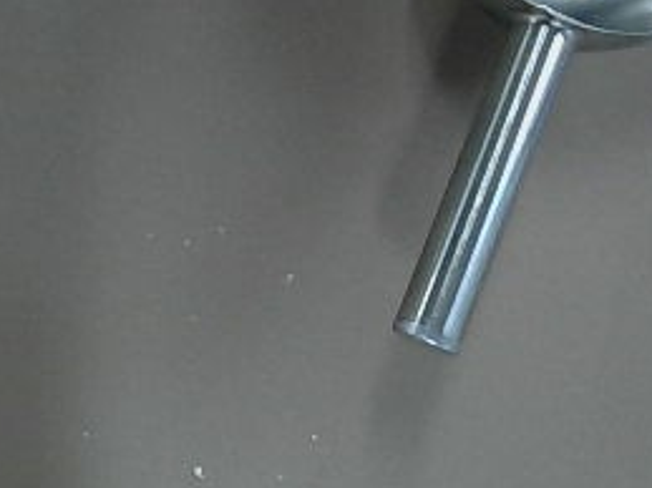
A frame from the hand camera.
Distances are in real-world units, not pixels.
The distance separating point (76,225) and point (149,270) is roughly 0.03 m.
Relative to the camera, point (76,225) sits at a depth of 0.36 m.
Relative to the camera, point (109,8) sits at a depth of 0.36 m.
